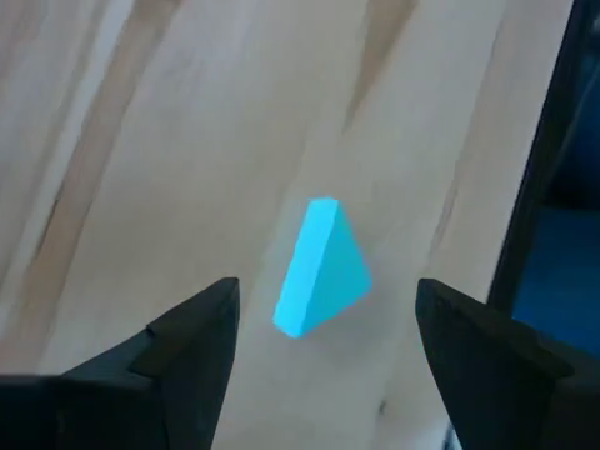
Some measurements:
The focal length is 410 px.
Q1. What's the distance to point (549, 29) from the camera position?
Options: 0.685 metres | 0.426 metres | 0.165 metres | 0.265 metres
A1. 0.265 metres

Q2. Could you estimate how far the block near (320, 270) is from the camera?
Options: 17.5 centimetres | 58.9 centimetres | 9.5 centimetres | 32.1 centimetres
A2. 17.5 centimetres

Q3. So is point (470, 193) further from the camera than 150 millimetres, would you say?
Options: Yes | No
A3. Yes

